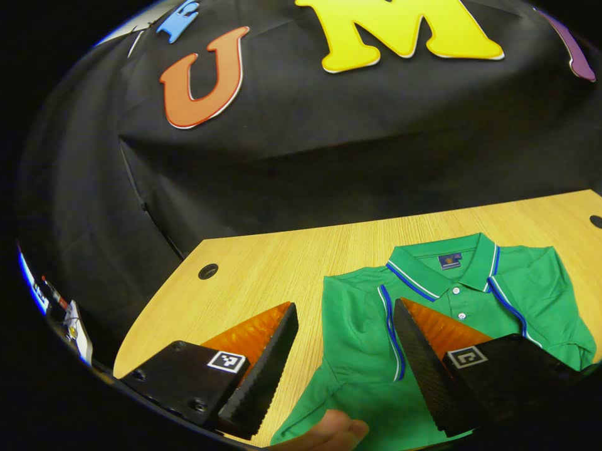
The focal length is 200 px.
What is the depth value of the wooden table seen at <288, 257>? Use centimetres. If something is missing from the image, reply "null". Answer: 38.6 cm
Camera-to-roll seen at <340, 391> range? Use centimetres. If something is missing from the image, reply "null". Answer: null
